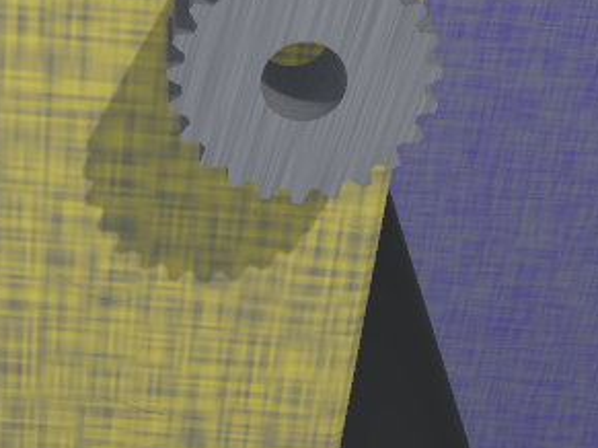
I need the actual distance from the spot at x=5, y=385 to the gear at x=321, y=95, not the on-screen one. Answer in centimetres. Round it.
10 centimeters
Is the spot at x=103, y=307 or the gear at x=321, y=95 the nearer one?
the gear at x=321, y=95
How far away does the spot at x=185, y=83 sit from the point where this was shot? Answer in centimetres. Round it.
20 centimeters
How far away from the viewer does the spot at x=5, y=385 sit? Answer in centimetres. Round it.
25 centimeters
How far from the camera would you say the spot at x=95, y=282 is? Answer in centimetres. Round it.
24 centimeters
